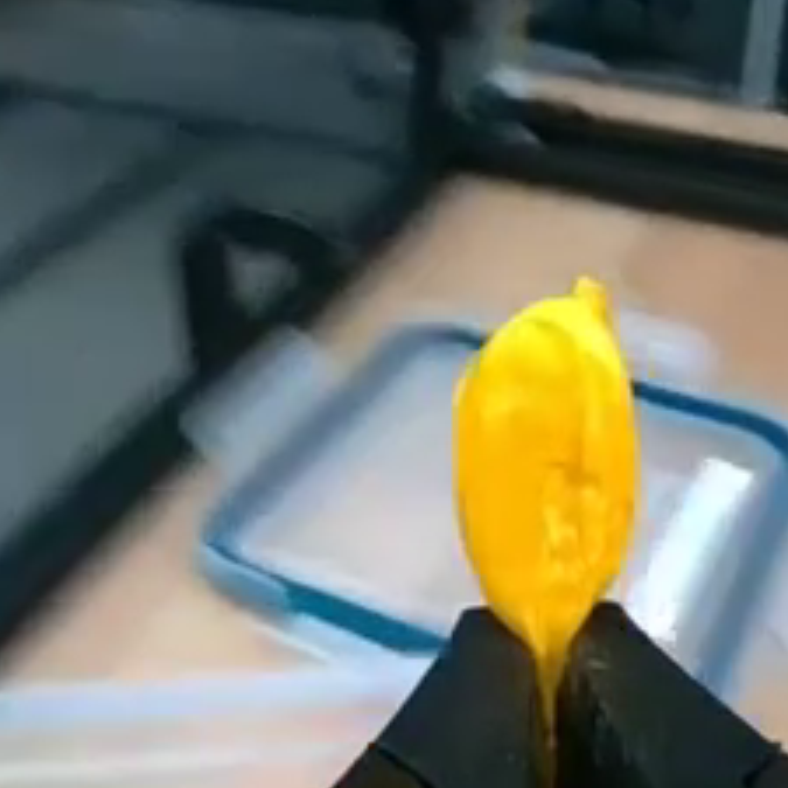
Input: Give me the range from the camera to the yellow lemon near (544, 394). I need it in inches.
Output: 3.7 in
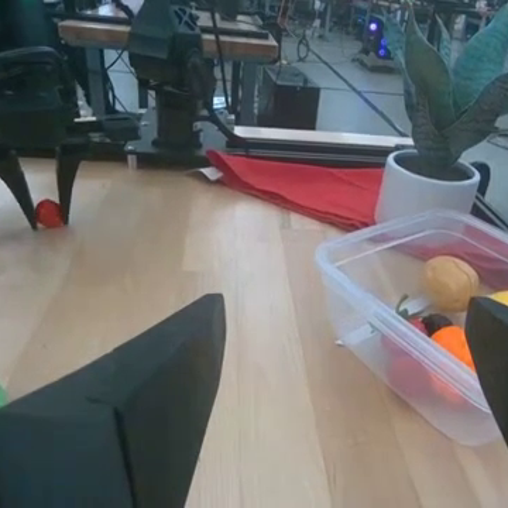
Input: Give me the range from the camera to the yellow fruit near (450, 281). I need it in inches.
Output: 14.5 in
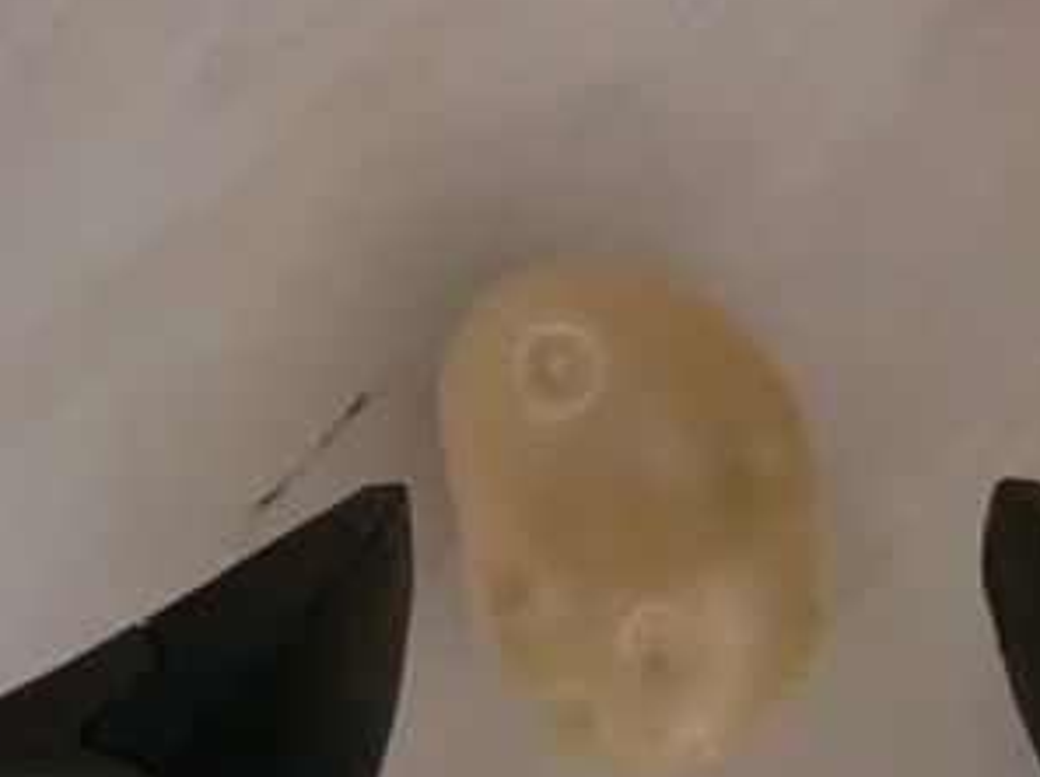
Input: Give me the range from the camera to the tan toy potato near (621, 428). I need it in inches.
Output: 4.7 in
